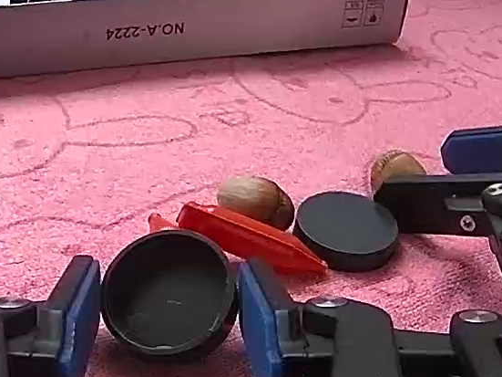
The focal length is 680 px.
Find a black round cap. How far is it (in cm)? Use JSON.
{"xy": [170, 300], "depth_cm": 15.6}
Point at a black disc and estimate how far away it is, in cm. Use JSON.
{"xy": [348, 231], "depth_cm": 20.3}
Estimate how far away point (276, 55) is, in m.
0.343
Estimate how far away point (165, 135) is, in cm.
26.1
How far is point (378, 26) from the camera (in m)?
0.355
